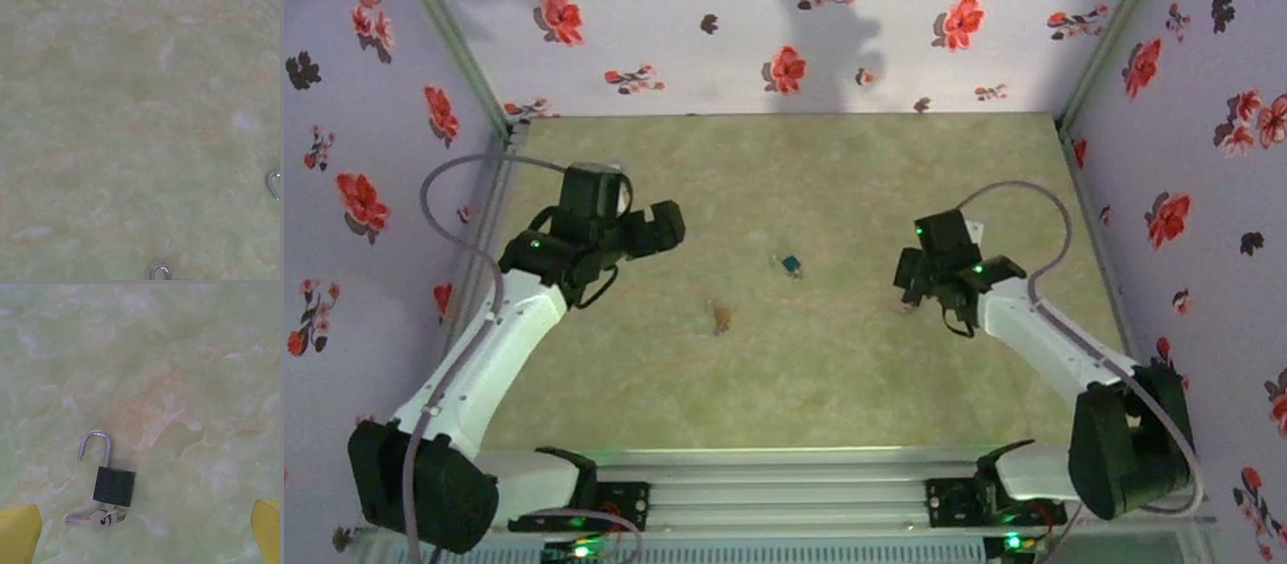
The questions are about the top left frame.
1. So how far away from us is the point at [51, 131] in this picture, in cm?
Roughly 30.8 cm.
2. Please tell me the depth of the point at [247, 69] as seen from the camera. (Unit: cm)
Looks like 37.9 cm.
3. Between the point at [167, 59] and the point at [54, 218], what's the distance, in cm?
Roughly 18.2 cm in a straight line.
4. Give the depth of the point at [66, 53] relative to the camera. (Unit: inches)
Approximately 12.9 in.
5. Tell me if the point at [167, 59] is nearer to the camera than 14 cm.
no
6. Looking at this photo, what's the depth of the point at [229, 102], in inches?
Approximately 14.3 in.
